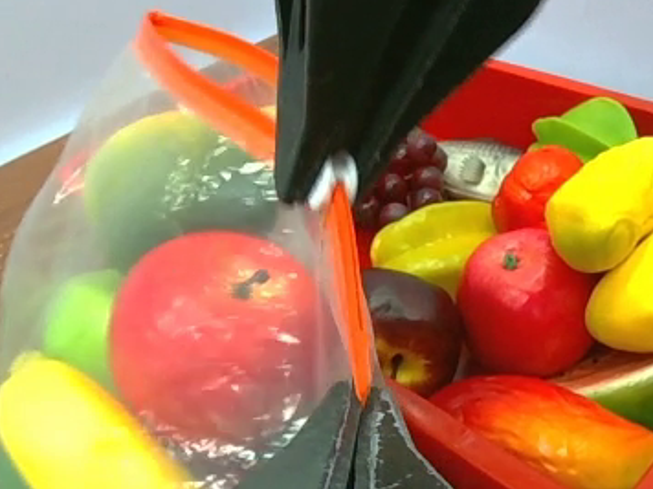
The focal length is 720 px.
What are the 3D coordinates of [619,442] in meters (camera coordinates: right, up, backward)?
(0.122, -0.083, -0.284)

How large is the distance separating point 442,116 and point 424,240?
0.201 meters

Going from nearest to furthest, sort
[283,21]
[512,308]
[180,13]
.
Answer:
[283,21] → [512,308] → [180,13]

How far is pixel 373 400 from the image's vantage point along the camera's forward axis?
134mm

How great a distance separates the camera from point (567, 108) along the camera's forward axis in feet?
1.602

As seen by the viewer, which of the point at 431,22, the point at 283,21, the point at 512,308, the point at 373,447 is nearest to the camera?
the point at 373,447

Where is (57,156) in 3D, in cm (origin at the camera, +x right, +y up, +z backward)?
(-24.7, 8.1, -69.8)

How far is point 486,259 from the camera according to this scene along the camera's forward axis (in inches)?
14.24

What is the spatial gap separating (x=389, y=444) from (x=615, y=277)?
246 mm

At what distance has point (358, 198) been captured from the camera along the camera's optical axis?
188 millimetres

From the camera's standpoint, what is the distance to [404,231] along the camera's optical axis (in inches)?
16.59

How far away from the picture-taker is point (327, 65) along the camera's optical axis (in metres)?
0.161

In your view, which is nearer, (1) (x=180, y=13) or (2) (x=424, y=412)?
(2) (x=424, y=412)

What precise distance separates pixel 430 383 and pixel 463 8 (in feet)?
0.734

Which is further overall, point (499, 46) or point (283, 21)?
point (283, 21)

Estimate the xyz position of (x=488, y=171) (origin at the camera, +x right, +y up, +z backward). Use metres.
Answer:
(0.111, 0.050, -0.485)

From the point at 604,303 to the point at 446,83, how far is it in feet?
0.646

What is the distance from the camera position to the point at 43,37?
714 millimetres

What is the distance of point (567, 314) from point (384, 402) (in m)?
0.229

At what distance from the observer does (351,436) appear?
115mm

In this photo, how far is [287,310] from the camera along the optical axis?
178mm

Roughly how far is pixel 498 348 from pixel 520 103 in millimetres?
236

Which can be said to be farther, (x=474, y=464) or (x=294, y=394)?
(x=474, y=464)
